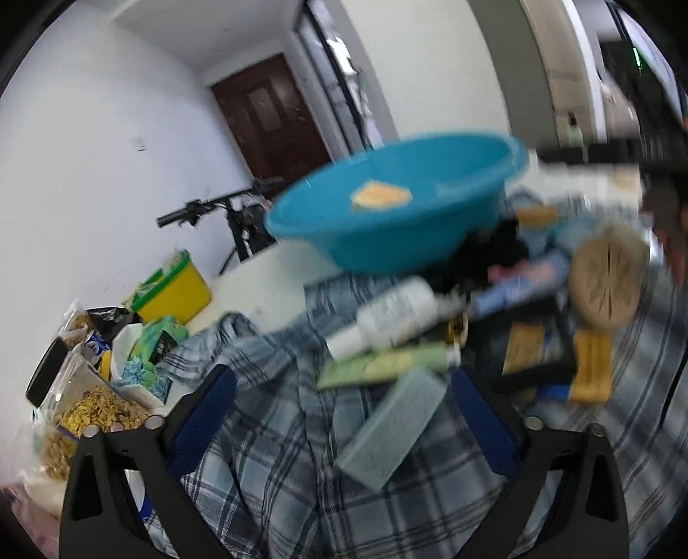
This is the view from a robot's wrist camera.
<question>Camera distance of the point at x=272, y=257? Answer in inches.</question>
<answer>That's 18.1 in.</answer>
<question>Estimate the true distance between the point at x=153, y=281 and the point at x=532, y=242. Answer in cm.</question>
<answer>Approximately 58.0 cm.</answer>
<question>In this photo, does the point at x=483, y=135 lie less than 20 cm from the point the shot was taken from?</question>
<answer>No.</answer>
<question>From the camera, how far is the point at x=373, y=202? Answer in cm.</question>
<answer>The camera is 30.2 cm from the point at x=373, y=202.</answer>
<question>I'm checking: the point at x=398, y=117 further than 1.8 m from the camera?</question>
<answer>No.</answer>
